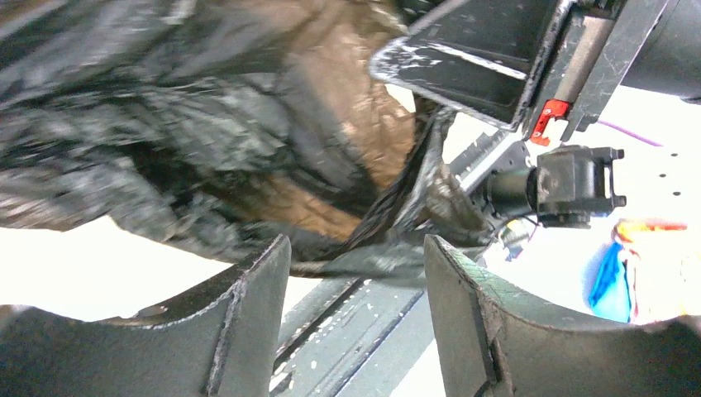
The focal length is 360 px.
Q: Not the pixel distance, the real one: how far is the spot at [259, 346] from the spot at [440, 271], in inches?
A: 2.4
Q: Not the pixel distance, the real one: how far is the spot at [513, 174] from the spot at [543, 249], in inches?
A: 7.0
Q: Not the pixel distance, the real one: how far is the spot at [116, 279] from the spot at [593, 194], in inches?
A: 16.6
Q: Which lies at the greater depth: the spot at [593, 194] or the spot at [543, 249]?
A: spot at [543, 249]
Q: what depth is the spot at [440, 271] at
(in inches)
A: 4.7
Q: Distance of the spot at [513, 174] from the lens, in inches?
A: 17.4
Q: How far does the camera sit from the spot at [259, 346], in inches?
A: 4.1
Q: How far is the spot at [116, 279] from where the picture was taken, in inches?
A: 10.1
